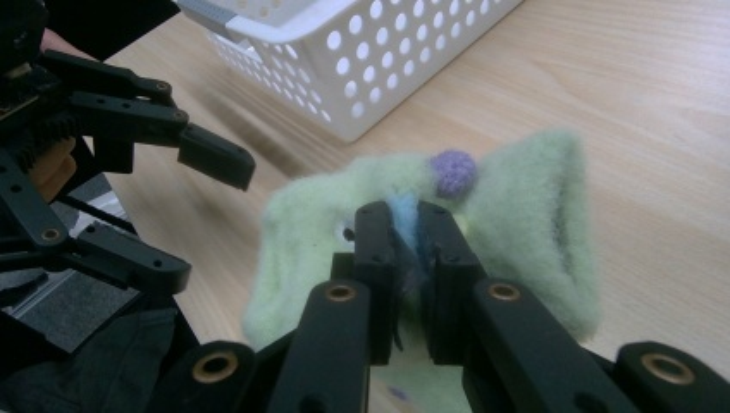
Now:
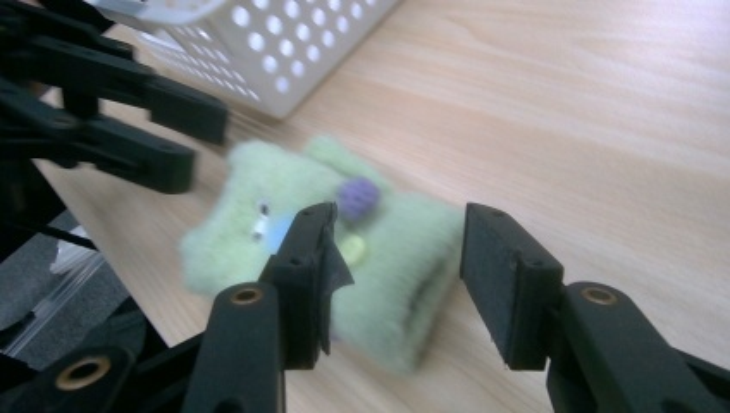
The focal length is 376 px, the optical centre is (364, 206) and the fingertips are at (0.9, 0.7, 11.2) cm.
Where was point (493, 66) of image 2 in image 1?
[582, 123]
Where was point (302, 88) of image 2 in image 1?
[374, 115]
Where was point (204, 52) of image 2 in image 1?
[283, 66]
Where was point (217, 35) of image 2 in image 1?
[309, 57]
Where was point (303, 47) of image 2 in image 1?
[385, 74]
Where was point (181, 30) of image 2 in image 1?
[268, 44]
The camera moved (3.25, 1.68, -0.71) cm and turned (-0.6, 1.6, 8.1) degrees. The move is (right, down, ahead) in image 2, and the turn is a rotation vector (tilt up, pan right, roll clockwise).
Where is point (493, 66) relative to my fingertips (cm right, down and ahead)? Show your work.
Match in image 1: (582, 123)
Lens distortion: small
With the camera's turn undone = (582, 123) rotated by (0.6, -1.6, -8.1) degrees = (555, 91)
Disparity in x = 555 - 493 = 62 px
Pixels from centre = 555 - 364 = 191 px
Depth = (focal length * move right - pixels from centre * move ahead) / disparity = (376 * 3.25 - 191 * (-0.71)) / 62 = (1222 - (-135.61)) / 62 = 1357.61 / 62 = 21.9 cm
Right of the camera = (x - centre x) * depth / focal length = (493 - 364) * 21.9 / 376 = 7.5 cm
Down from the camera = (y - centre y) * depth / focal length = (66 - 206) * 21.9 / 376 = -8.2 cm
Offset = (right, down, depth) - fingertips = (7.5, -8.2, 21.9) - (0.9, 0.7, 11.2) = (6.6, -8.9, 10.7) cm
Is that point where the fingertips would close? no
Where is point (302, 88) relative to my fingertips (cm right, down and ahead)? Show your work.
Match in image 1: (374, 115)
Lens distortion: small
With the camera's turn undone = (374, 115) rotated by (0.6, -1.6, -8.1) degrees = (350, 111)
Disparity in x = 350 - 302 = 48 px
Pixels from centre = 350 - 364 = -14 px
Depth = (focal length * move right - pixels from centre * move ahead) / disparity = (376 * 3.25 - (-14) * (-0.71)) / 48 = (1222 - 9.94) / 48 = 1212.06 / 48 = 25.3 cm
Right of the camera = (x - centre x) * depth / focal length = (302 - 364) * 25.3 / 376 = -4.2 cm
Down from the camera = (y - centre y) * depth / focal length = (88 - 206) * 25.3 / 376 = -7.9 cm
Offset = (right, down, depth) - fingertips = (-4.2, -7.9, 25.3) - (0.9, 0.7, 11.2) = (-5.1, -8.6, 14.1) cm
Is that point where the fingertips would close? no
